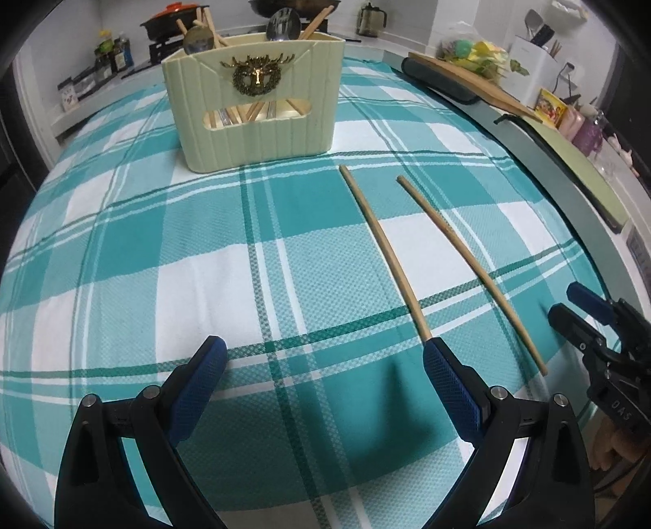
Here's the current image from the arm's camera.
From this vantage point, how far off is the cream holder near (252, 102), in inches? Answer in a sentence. The depth of the cream holder near (252, 102) is 6.7in.
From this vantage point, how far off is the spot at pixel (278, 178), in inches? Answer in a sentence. The depth of the spot at pixel (278, 178) is 8.7in.
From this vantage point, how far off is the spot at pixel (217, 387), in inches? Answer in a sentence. The depth of the spot at pixel (217, 387) is 4.9in.
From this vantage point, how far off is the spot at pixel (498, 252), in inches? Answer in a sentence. The depth of the spot at pixel (498, 252) is 7.8in.
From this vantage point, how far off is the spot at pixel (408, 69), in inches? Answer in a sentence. The depth of the spot at pixel (408, 69) is 17.7in.
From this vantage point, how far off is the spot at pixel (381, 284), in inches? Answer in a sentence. The depth of the spot at pixel (381, 284) is 6.7in.
